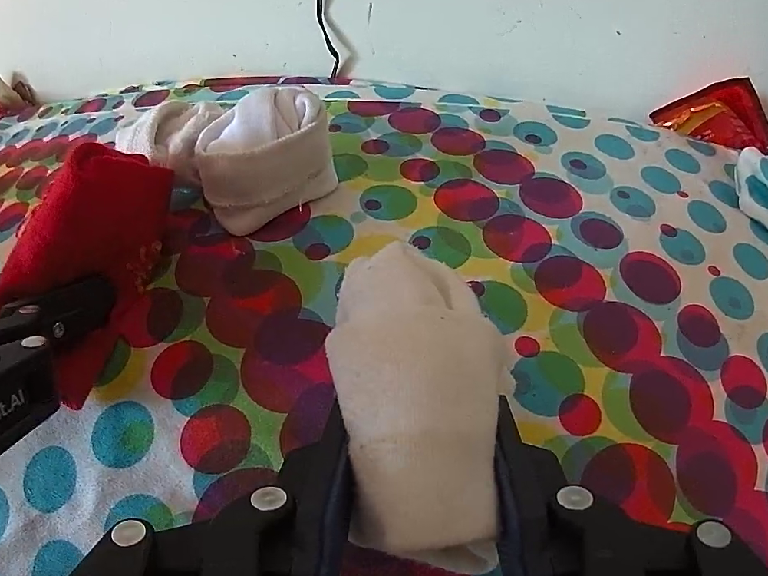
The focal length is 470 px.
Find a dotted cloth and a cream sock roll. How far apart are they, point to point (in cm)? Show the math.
Dotted cloth: at (690, 306), depth ≈ 16.8 cm
Cream sock roll: at (414, 405), depth ≈ 8.7 cm
Offset in the image plane ≈ 11.1 cm
Depth offset = 16.8 - 8.7 = 8.1 cm
Straight-line distance = sqrt(offset in the image plane^2 + depth offset^2) = sqrt(11.1^2 + 8.1^2) = 13.7 cm
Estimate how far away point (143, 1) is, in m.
0.235
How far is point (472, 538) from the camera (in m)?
0.075
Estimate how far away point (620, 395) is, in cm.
14.2
